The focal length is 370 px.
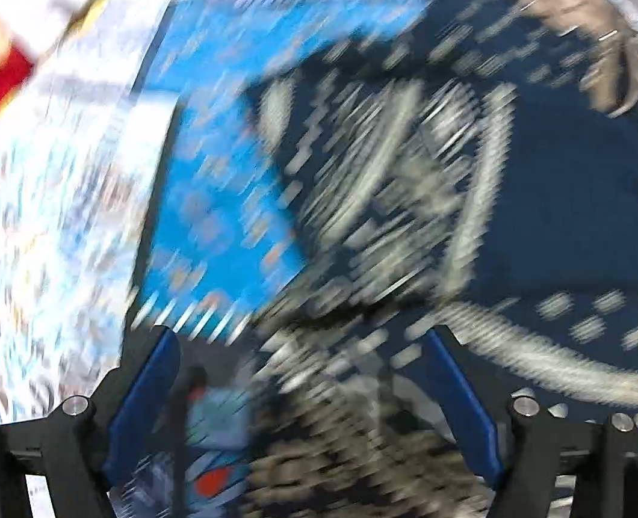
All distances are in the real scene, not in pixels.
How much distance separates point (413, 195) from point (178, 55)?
0.587ft

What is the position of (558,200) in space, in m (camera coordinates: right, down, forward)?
(0.136, -0.031, 0.175)

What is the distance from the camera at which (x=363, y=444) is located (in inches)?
6.01

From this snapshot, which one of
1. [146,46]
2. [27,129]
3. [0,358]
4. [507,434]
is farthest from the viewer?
[146,46]

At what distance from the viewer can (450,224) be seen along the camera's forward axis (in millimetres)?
183

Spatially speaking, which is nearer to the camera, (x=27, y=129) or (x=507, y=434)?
(x=507, y=434)

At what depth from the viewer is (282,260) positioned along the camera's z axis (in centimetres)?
17.5

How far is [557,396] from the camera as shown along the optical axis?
13.6cm

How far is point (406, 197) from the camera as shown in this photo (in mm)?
189

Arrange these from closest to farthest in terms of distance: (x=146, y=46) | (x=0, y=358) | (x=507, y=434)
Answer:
1. (x=507, y=434)
2. (x=0, y=358)
3. (x=146, y=46)

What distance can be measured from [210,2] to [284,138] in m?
0.15

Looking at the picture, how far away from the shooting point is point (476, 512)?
123 mm

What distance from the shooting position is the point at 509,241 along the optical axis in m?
0.18

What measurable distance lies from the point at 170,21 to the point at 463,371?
28.3 cm

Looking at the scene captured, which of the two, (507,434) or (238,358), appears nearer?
(507,434)

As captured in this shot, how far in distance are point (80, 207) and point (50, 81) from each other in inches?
4.32

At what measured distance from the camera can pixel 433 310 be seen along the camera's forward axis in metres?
0.17

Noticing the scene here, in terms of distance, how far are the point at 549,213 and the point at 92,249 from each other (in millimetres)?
233

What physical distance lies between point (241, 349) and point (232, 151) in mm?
107

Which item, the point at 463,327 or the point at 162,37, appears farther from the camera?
the point at 162,37

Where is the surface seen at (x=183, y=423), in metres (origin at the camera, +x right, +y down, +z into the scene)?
(-0.060, 0.075, 0.147)

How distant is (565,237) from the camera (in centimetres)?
16.8

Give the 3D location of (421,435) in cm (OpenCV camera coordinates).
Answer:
(4.6, 8.0, 14.9)
